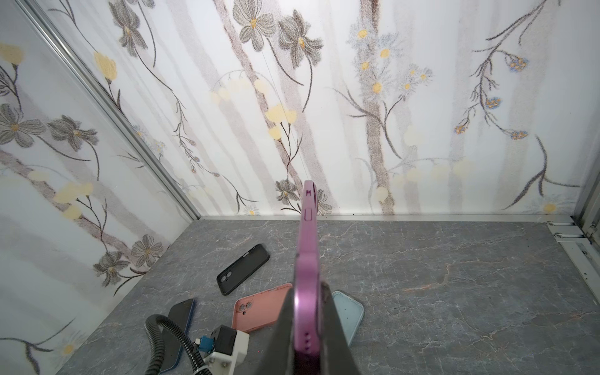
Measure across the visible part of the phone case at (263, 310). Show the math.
True size ≈ 7.7 cm
Endpoints: (257, 293), (268, 325)
Size in pixels = √((268 - 257)² + (325 - 293)²) = 34 px
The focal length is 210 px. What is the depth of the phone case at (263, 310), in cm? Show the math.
Depth = focal length × true size / size in pixels = 210 × 7.7 / 34 = 47.6 cm
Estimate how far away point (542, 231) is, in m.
0.424
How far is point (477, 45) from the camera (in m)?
0.361
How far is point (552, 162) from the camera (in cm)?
41.9
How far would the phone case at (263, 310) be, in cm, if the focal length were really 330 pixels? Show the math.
Depth = focal length × true size / size in pixels = 330 × 7.7 / 34 = 74.7 cm
